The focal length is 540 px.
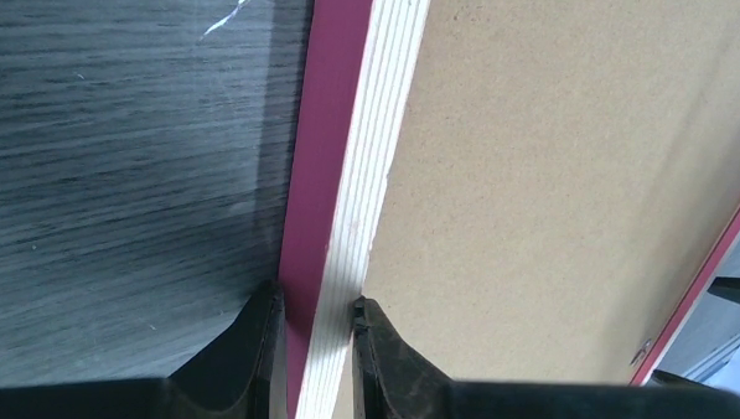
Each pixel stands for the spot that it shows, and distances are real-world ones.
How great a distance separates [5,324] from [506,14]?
14.5cm

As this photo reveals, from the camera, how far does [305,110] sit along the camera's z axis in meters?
0.126

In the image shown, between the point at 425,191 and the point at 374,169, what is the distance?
0.121ft

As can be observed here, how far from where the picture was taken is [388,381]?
0.083 meters

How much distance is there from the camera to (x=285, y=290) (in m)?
0.148

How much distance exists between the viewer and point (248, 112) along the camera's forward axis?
4.68 inches

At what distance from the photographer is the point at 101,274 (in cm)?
11.5

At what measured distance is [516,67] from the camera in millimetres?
166

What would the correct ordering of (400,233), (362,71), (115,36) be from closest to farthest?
(115,36) → (362,71) → (400,233)

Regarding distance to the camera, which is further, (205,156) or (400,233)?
(400,233)

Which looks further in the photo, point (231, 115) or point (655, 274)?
point (655, 274)

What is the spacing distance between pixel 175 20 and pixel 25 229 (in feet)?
0.165

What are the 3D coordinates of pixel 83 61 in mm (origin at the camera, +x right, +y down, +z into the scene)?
(-51, -26, 93)

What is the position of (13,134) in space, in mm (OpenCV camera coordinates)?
(-64, -13, 92)

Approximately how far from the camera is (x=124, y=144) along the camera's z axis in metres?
0.105

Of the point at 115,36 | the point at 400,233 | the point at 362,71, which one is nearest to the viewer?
the point at 115,36

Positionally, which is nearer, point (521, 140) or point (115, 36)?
point (115, 36)

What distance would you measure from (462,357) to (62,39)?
0.642 ft

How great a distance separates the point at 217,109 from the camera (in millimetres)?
114

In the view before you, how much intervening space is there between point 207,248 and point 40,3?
6.3 cm

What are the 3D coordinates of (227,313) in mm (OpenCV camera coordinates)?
(-39, 29, 144)

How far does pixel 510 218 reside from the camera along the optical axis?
20.4cm

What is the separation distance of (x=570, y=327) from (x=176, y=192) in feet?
0.803
